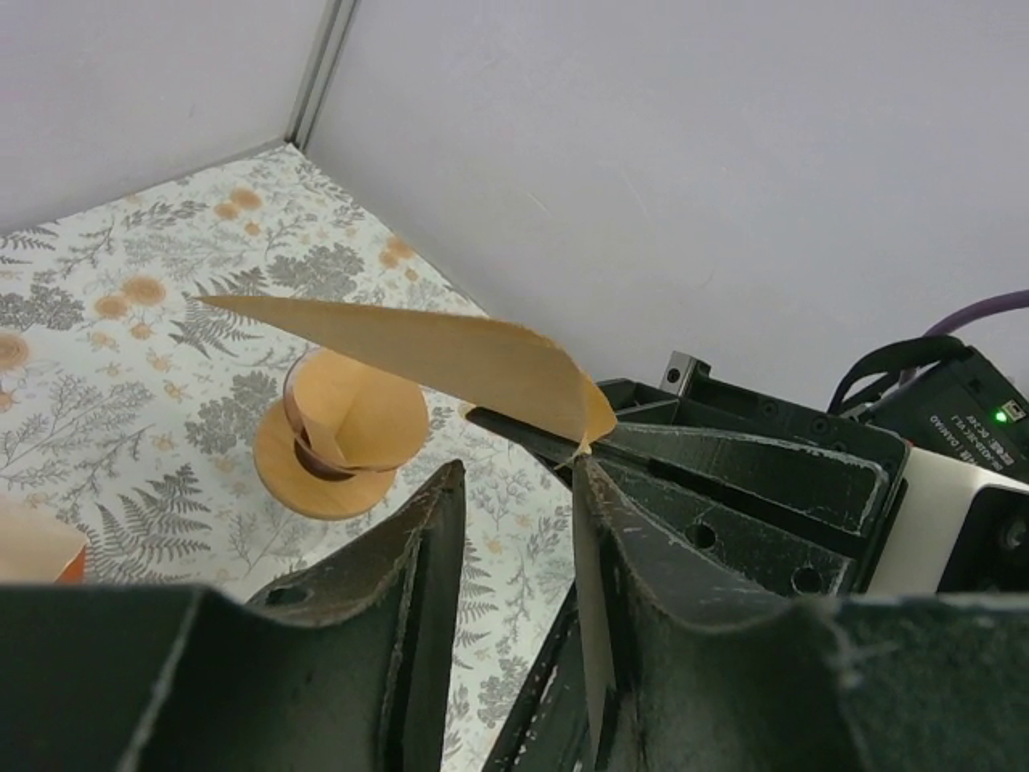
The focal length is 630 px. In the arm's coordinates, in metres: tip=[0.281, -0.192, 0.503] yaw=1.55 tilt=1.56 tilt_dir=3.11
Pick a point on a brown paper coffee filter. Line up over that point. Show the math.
Brown paper coffee filter: at (563, 402)
Spot straight below the gripper: below the image
Error right in the image ~ 0.015 m
Error up in the image ~ 0.027 m
Image right, in the arm's axes = (cos(yaw), sin(yaw)) = (cos(1.55), sin(1.55)) = (0.021, 1.000)
Image up, in the arm's axes = (-sin(yaw), cos(yaw)) = (-1.000, 0.021)
Move = error right * image right + error up * image up = 0.015 * (0.021, 1.000) + 0.027 * (-1.000, 0.021) = (-0.027, 0.016) m
Target = tip + move = (0.281, -0.192) + (-0.027, 0.016) = (0.254, -0.176) m
Length of the move = sqrt((-0.027)**2 + 0.016**2) = 0.031 m
Lined up before moving (within 0.02 m)? 0.031 >= 0.02, so no
